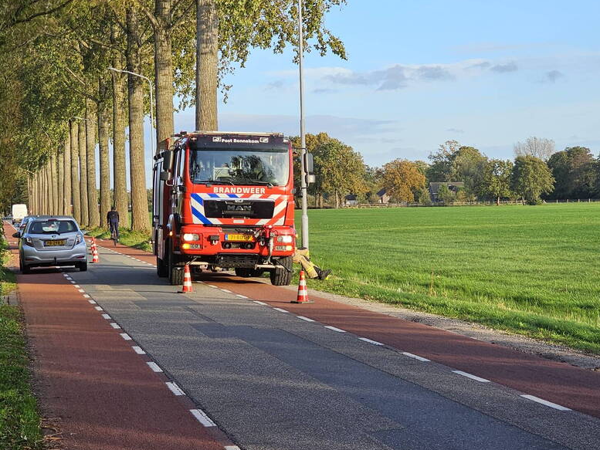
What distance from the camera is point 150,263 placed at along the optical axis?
111 feet

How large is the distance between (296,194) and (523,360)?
43.9ft

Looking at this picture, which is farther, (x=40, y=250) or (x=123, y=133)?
(x=123, y=133)

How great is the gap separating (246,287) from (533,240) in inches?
1314

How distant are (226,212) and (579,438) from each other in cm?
1555

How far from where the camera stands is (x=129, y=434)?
26.0 ft

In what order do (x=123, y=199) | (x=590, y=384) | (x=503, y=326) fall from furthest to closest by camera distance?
(x=123, y=199)
(x=503, y=326)
(x=590, y=384)

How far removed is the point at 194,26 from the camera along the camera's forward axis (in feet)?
154

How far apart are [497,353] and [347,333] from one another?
2.65 m

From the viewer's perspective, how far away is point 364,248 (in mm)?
48337

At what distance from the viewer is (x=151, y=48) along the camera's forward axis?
5362 cm

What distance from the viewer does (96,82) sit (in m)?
60.4

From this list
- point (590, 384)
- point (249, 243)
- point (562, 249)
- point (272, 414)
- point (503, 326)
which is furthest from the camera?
point (562, 249)

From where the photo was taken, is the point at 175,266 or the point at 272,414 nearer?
the point at 272,414

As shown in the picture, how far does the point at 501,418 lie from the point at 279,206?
14.8m

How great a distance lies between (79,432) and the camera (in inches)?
315

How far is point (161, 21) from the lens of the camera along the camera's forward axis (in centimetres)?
4258

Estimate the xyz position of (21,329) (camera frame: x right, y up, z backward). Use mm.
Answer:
(-4305, -1622, -14753)

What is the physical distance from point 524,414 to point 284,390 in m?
2.45

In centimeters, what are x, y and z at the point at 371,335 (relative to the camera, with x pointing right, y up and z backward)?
(107, -165, -1441)

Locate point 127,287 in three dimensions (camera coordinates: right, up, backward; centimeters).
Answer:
(-426, -154, -2361)

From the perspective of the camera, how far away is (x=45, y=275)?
28976 millimetres

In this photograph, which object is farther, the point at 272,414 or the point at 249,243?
the point at 249,243
